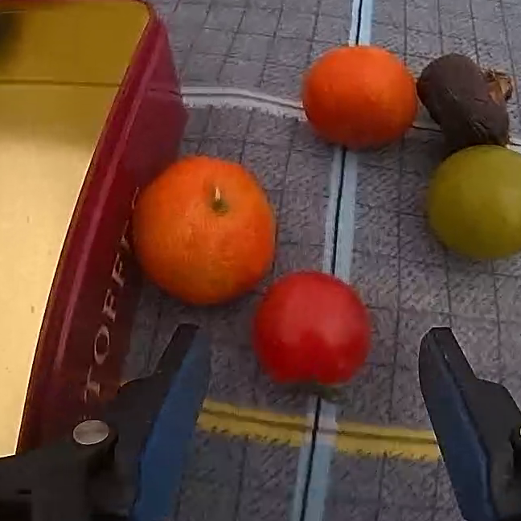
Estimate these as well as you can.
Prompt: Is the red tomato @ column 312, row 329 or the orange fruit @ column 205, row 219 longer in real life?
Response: the orange fruit

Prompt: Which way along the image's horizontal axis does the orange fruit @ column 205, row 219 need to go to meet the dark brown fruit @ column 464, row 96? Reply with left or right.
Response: right

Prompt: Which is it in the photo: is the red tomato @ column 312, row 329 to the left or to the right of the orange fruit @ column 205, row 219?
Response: right

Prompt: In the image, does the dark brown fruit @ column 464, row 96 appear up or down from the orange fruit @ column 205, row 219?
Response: up

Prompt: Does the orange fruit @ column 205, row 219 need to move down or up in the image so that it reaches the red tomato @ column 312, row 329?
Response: down

